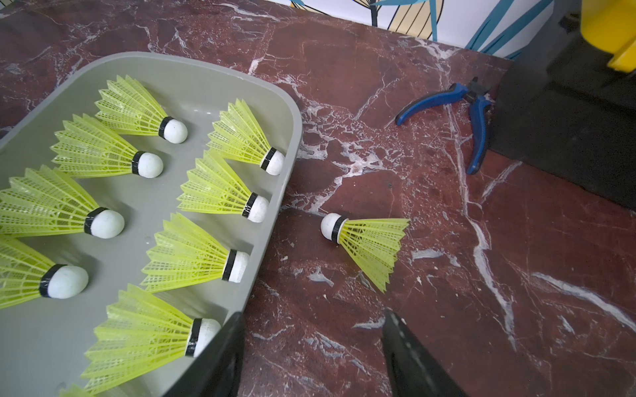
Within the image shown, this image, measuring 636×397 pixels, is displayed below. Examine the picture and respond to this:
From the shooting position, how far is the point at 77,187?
0.222 meters

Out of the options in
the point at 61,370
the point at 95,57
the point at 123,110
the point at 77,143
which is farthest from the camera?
the point at 95,57

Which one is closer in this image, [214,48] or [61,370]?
[61,370]

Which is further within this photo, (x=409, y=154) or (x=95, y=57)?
(x=95, y=57)

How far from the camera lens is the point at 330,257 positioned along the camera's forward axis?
0.228m

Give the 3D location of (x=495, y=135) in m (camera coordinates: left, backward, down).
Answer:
(-0.221, -0.268, -0.068)

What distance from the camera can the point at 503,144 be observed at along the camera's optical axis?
0.270 metres

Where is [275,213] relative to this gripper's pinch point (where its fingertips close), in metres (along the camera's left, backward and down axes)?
(0.030, -0.084, -0.037)

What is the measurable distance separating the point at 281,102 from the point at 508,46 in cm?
42.1

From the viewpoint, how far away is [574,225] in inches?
9.79

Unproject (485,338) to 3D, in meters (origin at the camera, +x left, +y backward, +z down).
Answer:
(-0.158, -0.203, 0.121)

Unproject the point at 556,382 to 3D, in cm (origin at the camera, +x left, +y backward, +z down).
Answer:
(-20.9, -19.1, 15.0)

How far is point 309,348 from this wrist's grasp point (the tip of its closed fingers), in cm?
12.6

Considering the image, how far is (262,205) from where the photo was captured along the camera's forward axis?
0.730 ft

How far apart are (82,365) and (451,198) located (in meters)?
0.383

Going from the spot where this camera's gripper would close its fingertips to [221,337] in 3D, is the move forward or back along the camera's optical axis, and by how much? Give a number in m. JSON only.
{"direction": "back", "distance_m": 0.018}

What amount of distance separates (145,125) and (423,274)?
13.37 inches

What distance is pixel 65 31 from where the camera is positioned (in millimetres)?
364

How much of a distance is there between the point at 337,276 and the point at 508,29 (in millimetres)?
462

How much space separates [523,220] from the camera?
25.0 centimetres

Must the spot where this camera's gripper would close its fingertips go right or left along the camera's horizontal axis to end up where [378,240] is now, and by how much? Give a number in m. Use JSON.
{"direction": "right", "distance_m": 0.054}

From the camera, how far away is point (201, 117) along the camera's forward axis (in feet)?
0.953

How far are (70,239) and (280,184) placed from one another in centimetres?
23.1

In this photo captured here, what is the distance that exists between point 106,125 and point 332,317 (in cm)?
30.5

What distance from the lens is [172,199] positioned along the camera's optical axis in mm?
246

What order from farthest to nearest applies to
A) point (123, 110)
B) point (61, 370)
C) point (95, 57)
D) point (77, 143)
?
1. point (95, 57)
2. point (123, 110)
3. point (77, 143)
4. point (61, 370)
